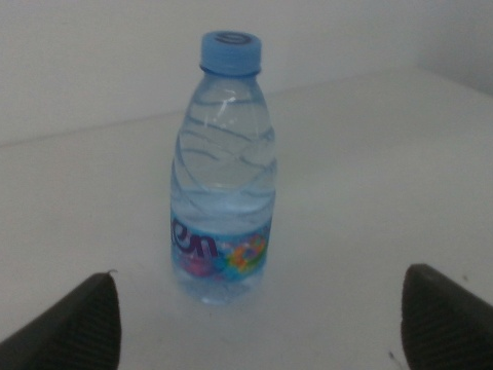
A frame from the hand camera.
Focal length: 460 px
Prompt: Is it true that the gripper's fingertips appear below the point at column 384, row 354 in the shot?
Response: no

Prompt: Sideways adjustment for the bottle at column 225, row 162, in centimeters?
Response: left: 1.3 centimeters

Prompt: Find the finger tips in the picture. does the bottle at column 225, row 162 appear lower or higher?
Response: higher

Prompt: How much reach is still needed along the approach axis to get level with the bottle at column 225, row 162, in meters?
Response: around 0.135 meters

